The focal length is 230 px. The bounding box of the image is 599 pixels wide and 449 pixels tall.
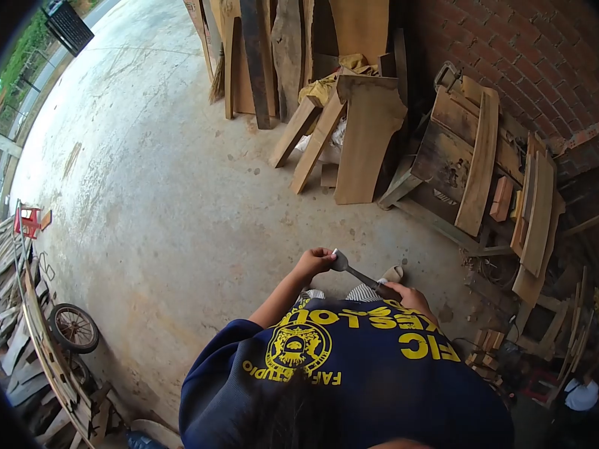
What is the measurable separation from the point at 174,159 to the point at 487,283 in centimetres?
260.7

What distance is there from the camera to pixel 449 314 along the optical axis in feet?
4.34

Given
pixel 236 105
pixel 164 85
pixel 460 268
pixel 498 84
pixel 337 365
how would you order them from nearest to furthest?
1. pixel 337 365
2. pixel 498 84
3. pixel 460 268
4. pixel 236 105
5. pixel 164 85

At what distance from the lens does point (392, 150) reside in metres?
1.32

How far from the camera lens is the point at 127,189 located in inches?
62.96

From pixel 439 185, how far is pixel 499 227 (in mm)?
325

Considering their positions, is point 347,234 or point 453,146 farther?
point 347,234

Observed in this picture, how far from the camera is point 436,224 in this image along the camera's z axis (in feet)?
4.04

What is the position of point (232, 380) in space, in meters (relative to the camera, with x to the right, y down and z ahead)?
(-0.073, 0.162, 0.193)

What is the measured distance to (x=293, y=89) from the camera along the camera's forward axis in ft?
4.07

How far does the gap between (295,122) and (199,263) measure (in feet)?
3.57

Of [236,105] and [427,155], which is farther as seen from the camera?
[236,105]

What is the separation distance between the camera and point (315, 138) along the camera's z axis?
3.730ft

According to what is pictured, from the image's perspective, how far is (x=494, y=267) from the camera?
1223 millimetres

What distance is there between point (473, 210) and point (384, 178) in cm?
76.0

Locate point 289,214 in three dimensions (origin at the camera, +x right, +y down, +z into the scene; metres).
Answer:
(-0.064, -0.061, 1.467)

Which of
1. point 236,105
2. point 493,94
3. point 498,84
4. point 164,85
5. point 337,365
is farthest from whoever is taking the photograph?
point 164,85

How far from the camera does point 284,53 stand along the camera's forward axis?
3.344ft

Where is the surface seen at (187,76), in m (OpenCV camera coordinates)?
(-1.133, -1.448, 1.730)

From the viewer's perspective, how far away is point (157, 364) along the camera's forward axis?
133.3 cm

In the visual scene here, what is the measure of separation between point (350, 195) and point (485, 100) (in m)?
0.96

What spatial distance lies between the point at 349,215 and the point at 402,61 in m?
1.03

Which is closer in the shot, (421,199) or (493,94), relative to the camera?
(493,94)
